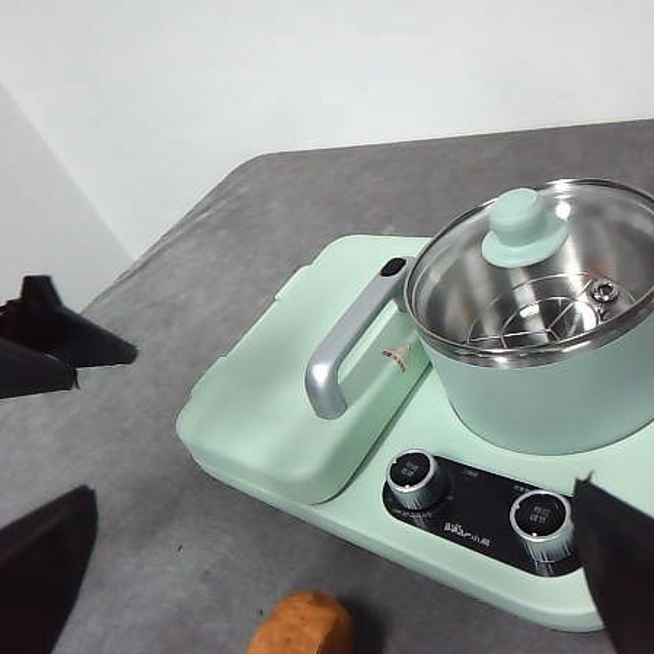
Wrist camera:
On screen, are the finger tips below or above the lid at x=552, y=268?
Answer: Below
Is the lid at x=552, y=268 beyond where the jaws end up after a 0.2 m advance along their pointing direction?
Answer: Yes
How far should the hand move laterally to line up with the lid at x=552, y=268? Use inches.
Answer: Right: 4.9 in
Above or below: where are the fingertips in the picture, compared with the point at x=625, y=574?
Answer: Above
